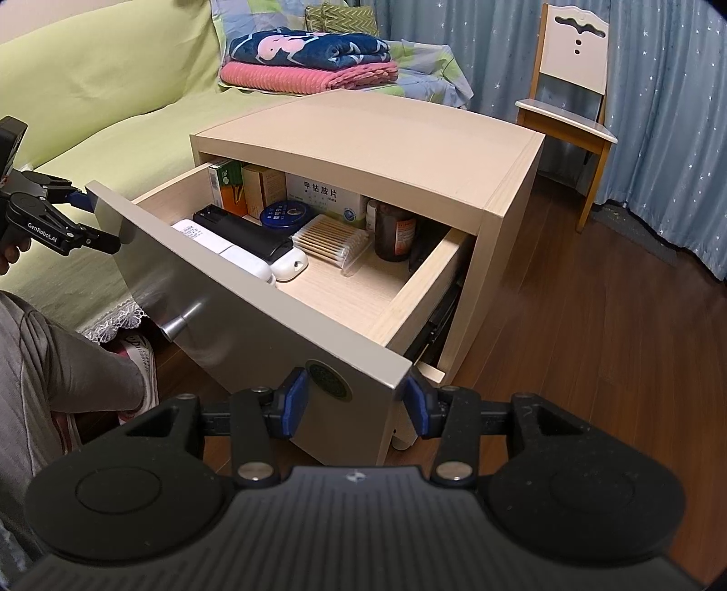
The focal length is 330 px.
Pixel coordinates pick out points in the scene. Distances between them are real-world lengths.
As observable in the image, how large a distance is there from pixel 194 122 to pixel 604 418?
111.3 centimetres

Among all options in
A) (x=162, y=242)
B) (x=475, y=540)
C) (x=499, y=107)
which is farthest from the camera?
(x=499, y=107)

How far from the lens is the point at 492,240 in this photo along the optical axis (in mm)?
224

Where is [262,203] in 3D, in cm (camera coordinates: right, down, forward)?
(-11.9, -11.1, 41.8)

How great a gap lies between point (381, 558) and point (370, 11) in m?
1.77

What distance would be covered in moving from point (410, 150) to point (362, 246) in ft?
0.40

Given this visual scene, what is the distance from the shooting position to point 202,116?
0.68 meters

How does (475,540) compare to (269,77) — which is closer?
(475,540)

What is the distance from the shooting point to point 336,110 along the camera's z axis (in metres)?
0.41

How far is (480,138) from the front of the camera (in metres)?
0.34

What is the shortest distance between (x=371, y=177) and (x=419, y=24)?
161.1 centimetres

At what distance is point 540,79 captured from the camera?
113.4 centimetres

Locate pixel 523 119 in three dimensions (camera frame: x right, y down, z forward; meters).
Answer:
(0.599, -0.610, 1.000)

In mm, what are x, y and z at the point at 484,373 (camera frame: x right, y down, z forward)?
(267, 171, 659)

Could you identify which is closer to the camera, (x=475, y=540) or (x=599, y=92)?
(x=475, y=540)

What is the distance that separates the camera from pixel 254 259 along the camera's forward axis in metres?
0.34

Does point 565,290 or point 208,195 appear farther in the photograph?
point 565,290

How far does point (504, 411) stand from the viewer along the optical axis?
0.08m

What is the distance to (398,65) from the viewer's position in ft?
4.29

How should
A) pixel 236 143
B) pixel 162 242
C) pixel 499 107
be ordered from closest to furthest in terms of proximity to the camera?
1. pixel 162 242
2. pixel 236 143
3. pixel 499 107

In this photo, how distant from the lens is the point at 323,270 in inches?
14.45

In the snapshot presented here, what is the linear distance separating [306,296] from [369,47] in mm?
933

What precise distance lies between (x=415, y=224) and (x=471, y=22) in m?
1.52
